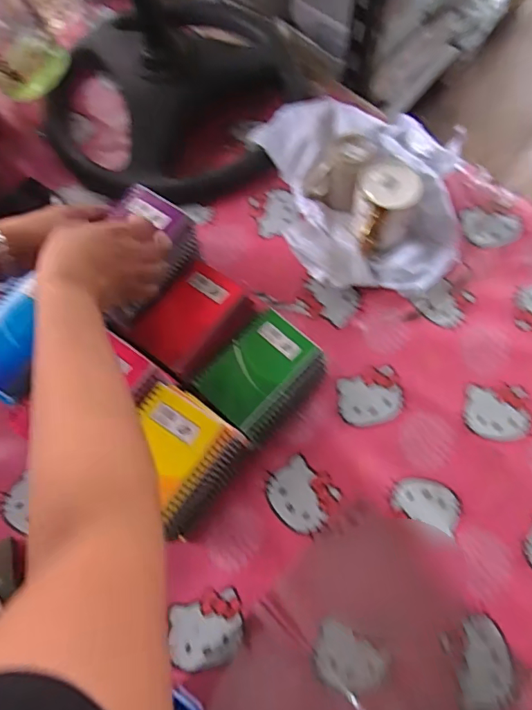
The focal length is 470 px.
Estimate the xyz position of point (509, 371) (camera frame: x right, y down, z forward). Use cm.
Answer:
(31.5, 2.2, 57.5)

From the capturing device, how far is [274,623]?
0.508m

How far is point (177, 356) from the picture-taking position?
1.866ft

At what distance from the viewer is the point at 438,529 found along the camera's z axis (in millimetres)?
521

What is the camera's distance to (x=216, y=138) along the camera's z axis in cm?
72.3

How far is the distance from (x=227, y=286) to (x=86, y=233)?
193 mm

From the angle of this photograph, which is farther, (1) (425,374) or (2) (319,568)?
(1) (425,374)

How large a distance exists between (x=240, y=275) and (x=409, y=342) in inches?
9.85

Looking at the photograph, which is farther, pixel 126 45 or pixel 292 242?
pixel 126 45

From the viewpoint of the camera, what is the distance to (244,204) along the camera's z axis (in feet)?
2.277

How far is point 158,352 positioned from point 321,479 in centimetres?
24.5

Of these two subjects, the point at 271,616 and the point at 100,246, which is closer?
the point at 100,246

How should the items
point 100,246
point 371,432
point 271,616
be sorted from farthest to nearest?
point 371,432 → point 271,616 → point 100,246

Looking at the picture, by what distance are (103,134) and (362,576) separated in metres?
0.749

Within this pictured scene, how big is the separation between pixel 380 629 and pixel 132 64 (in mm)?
823

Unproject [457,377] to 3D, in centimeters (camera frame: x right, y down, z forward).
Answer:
(24.8, 2.9, 58.0)

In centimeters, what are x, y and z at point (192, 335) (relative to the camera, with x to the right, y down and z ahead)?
(-8.6, -2.4, 57.2)

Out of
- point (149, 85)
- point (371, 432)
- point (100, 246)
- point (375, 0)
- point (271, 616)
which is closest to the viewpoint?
point (100, 246)

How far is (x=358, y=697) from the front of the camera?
0.484 meters

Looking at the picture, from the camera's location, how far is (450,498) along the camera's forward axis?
1.751 ft

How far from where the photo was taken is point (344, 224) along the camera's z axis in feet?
2.170

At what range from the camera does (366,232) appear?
23.20 inches

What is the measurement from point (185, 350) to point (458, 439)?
35.0 centimetres
